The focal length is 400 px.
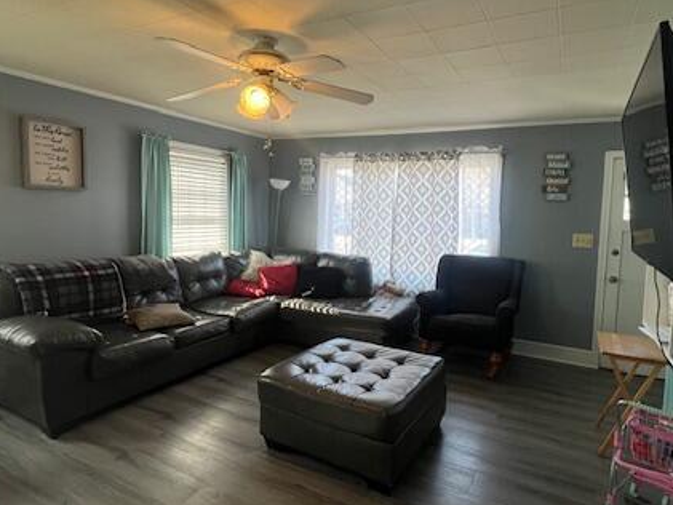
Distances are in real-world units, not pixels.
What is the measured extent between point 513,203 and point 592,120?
1.04 meters

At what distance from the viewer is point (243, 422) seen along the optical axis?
108 inches

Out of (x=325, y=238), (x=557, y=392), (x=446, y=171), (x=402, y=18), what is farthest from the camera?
(x=325, y=238)

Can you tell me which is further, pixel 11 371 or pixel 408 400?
pixel 11 371

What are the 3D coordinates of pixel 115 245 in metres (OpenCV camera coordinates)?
(-2.07, -0.08, 4.02)

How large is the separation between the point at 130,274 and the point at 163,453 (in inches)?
68.6

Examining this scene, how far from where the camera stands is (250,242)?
18.0 ft

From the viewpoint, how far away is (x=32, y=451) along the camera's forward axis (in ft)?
7.99

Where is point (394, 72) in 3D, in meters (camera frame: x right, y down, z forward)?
(0.41, -1.23, 2.69)

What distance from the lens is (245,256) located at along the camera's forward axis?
16.1 feet

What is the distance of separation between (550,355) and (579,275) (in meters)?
0.86

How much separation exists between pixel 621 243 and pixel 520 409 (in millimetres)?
1932

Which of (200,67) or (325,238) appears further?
(325,238)

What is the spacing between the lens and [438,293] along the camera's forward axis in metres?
3.92

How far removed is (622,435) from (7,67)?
4.59 metres

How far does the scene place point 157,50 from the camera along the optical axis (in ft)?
8.54

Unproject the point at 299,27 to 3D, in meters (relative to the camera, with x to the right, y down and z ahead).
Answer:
(-0.18, -1.17, 2.07)

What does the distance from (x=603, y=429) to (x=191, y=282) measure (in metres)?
3.69

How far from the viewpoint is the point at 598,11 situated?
5.67ft

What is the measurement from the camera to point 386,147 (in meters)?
4.71

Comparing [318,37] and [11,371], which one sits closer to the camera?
[318,37]

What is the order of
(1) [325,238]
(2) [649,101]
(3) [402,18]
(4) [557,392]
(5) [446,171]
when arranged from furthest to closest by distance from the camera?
(1) [325,238]
(5) [446,171]
(4) [557,392]
(3) [402,18]
(2) [649,101]

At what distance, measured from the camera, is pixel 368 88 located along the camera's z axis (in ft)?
10.1
